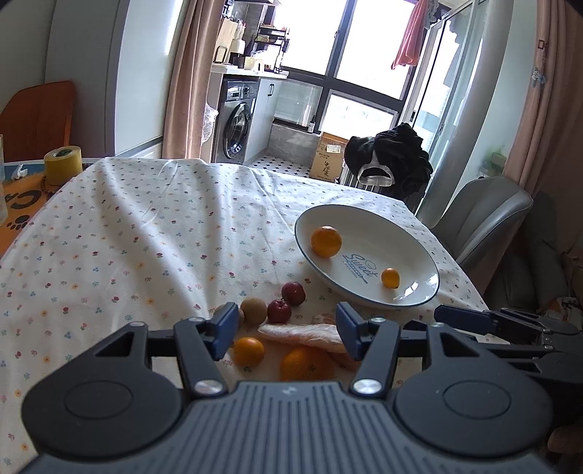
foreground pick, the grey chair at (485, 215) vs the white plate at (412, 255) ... the white plate
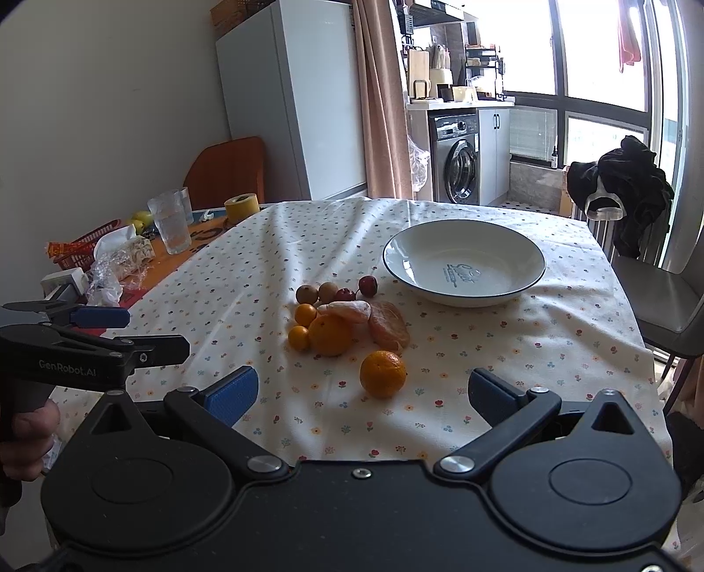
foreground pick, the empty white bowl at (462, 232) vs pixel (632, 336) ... pixel (632, 336)
